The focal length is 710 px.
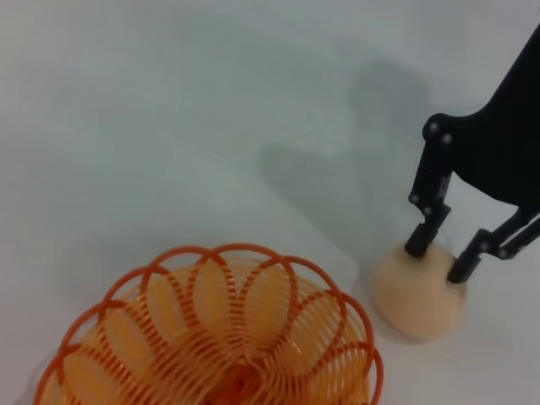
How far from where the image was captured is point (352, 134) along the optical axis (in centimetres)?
55.2

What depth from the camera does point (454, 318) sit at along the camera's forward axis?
0.43 meters

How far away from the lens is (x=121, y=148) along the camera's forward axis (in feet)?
1.55

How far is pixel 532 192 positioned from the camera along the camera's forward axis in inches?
14.09

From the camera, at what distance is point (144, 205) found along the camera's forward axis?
443 mm

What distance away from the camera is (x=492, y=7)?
2.543 feet

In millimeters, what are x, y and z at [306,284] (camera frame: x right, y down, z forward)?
(21, 47, 420)

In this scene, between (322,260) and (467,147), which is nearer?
(467,147)

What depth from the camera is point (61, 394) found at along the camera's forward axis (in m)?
0.34

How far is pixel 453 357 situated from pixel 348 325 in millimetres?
67

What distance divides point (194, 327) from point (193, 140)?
0.16 m

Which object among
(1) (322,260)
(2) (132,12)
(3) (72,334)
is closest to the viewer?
(3) (72,334)

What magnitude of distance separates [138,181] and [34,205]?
68mm

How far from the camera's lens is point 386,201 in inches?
20.06

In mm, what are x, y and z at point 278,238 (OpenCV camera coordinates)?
(5, 23, 456)

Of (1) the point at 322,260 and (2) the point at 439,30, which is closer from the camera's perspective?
(1) the point at 322,260

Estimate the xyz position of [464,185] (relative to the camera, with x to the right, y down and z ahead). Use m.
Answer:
(0.144, -0.013, 0.548)

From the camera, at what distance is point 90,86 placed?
19.95 inches

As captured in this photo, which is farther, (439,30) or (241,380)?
(439,30)

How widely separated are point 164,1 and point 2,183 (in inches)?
10.08

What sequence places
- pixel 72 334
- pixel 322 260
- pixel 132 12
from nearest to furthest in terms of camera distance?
pixel 72 334 → pixel 322 260 → pixel 132 12

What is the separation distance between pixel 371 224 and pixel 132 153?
0.548ft

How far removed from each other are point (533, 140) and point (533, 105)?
17 mm
